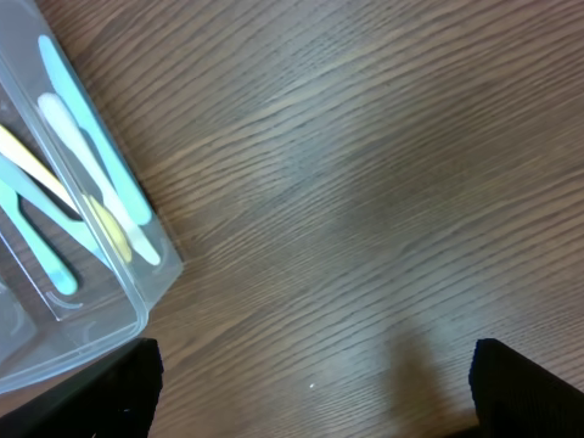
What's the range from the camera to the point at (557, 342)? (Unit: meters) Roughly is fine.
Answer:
Approximately 0.35 meters.
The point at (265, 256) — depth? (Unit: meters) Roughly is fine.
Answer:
Approximately 0.37 meters.
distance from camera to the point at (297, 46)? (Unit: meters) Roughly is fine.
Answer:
Approximately 0.32 meters.
